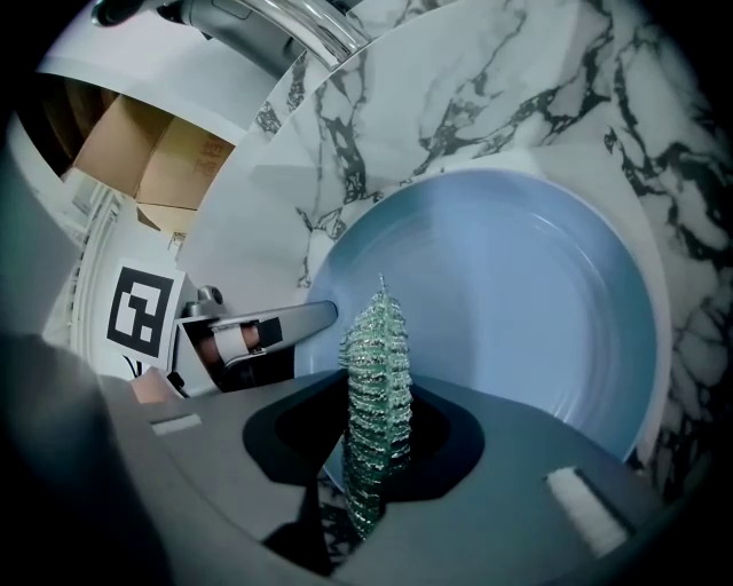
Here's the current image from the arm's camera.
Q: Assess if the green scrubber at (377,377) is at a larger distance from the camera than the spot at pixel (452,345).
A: no
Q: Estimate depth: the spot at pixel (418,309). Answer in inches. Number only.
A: 5.0
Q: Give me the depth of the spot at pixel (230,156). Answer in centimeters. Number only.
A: 17.0
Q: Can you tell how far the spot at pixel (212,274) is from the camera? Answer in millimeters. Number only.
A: 172
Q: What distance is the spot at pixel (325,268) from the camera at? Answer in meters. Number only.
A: 0.170
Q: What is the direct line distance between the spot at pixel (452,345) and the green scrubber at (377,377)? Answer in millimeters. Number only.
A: 63
